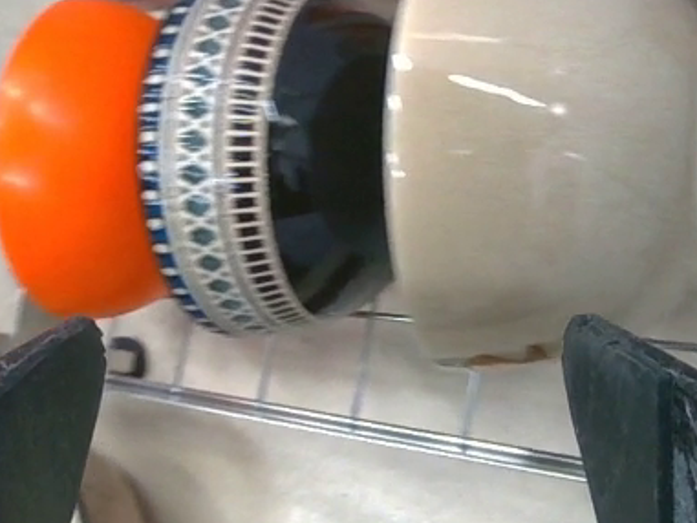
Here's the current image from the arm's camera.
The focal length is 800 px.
Has the surface at <469, 44> got more than 10 cm of space between it and the camera? Yes or no? -> Yes.
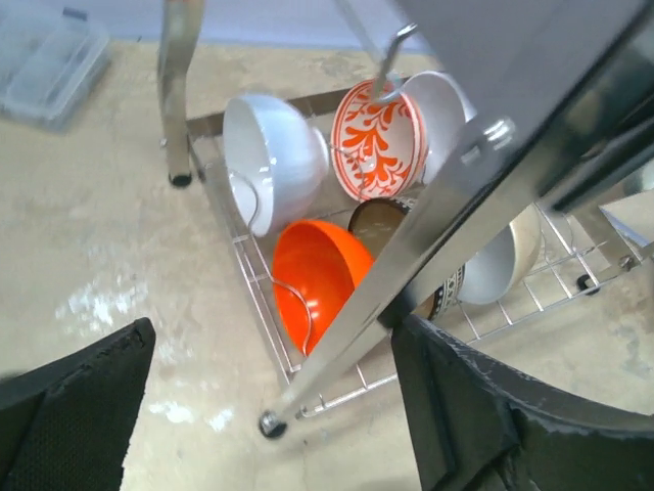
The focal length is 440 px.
Has the surface at <308, 457> got more than 70 cm of space between it and the camera? Yes or no? -> No.
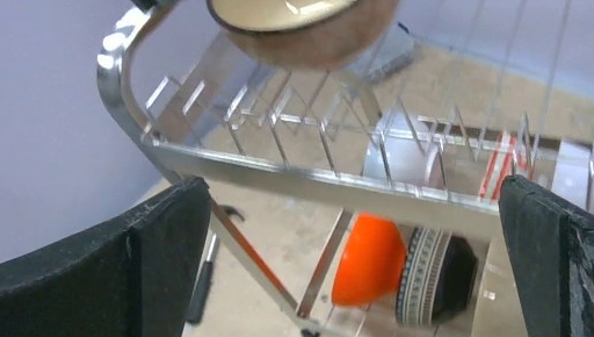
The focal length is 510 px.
Has the surface at <212, 284> got more than 30 cm of space between it and the camera? Yes or no? -> Yes.
